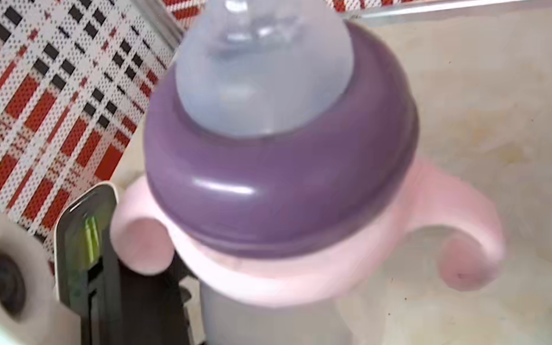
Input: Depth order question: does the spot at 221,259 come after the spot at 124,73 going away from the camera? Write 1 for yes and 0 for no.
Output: 0
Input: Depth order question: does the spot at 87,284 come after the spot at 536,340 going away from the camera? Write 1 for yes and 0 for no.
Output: 0
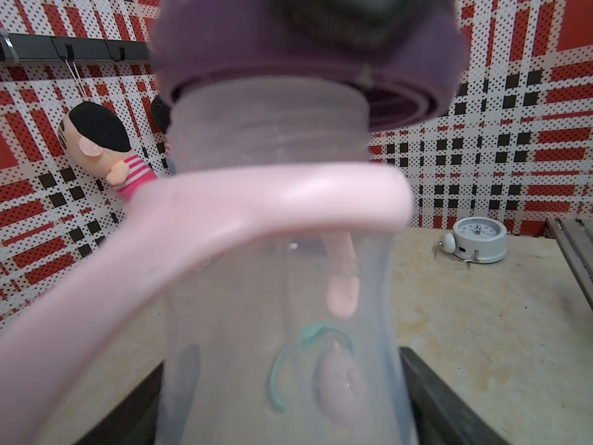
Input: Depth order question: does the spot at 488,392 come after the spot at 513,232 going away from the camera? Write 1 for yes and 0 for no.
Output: 0
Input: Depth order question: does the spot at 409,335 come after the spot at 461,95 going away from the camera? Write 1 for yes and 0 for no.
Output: 0
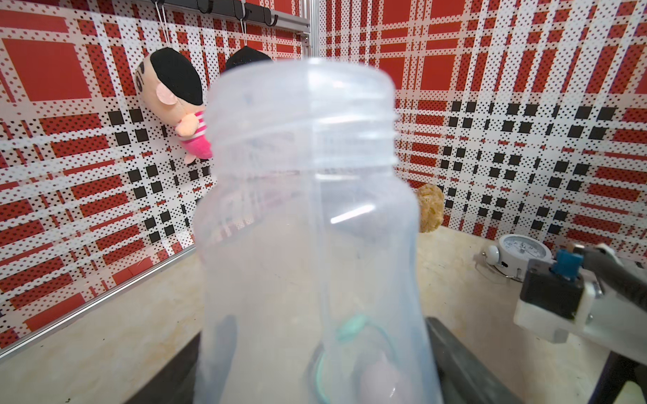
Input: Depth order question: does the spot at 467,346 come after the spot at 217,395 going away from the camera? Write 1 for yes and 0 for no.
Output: 1
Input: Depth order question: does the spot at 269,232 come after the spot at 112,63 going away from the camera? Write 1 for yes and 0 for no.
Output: 0
